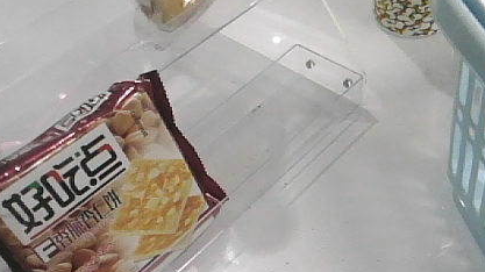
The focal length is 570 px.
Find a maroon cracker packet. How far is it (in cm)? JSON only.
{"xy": [109, 192], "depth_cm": 36.1}
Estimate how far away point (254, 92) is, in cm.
54.4
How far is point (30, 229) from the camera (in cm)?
33.2
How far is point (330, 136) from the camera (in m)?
0.51
